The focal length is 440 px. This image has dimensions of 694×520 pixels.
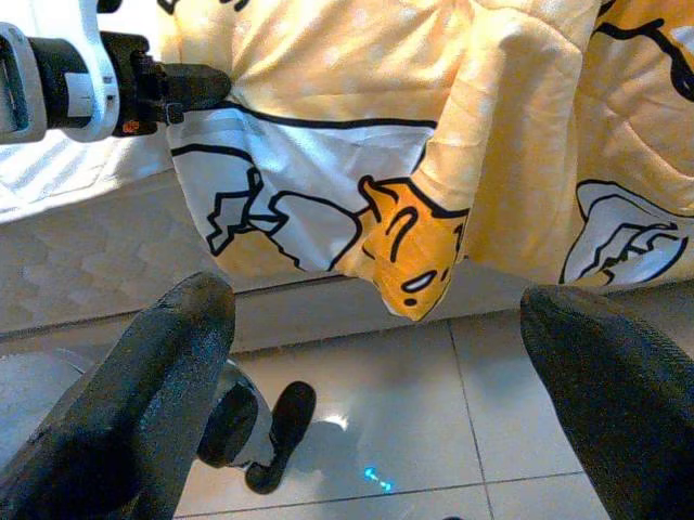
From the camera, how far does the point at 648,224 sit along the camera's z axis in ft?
1.310

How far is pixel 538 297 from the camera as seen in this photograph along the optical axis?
94mm

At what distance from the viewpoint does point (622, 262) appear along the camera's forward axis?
44.2 centimetres

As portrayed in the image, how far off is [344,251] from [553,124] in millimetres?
205

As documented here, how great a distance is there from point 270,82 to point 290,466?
0.623 metres

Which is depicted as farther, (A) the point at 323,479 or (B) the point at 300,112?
(A) the point at 323,479

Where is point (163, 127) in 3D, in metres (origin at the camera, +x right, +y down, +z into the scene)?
(-0.132, -0.095, 0.318)

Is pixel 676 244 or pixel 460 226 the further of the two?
pixel 676 244

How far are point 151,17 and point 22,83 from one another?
0.372 feet

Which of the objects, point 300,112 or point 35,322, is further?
point 35,322

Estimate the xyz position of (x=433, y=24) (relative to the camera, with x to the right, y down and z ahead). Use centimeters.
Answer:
(5.2, -13.8, 25.9)

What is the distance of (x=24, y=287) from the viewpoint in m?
0.493

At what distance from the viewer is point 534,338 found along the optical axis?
0.316ft

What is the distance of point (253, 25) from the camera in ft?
0.908

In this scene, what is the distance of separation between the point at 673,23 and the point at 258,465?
0.710 metres

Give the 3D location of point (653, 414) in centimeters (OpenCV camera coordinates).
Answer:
(4.5, 2.3, 6.3)

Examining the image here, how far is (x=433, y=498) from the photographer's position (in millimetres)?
658

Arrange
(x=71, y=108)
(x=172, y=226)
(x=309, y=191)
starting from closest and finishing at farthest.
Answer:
(x=71, y=108), (x=309, y=191), (x=172, y=226)

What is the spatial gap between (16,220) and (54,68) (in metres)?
0.232

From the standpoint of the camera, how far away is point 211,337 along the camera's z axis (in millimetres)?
85

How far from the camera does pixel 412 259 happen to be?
0.334 m

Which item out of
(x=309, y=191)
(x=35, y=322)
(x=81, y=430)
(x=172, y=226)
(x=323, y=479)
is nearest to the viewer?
(x=81, y=430)

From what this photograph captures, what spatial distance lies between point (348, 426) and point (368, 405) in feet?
0.150
